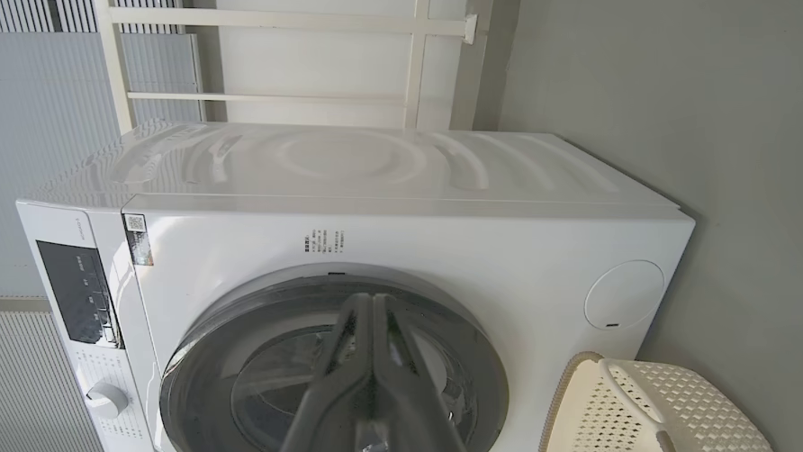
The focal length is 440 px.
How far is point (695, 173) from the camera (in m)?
0.517
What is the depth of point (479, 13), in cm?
102.7
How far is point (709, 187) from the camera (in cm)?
49.7
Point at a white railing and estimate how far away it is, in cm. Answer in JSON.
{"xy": [417, 25], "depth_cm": 103.3}
